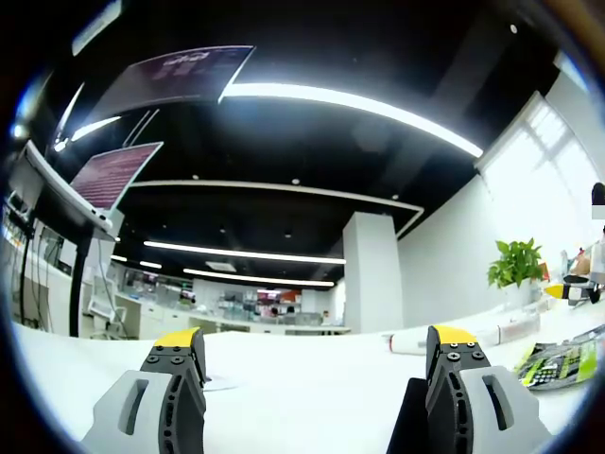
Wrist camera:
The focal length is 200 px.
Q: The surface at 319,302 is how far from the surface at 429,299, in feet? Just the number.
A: 10.2
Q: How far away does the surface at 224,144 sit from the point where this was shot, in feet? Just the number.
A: 6.9
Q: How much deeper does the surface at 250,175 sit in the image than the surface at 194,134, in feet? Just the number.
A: 2.2
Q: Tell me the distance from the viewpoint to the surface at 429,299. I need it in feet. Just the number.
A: 9.0
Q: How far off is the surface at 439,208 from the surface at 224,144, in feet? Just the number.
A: 11.1
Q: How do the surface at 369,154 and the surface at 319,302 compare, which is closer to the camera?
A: surface at 369,154
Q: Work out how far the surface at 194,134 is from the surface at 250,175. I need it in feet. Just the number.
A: 3.2
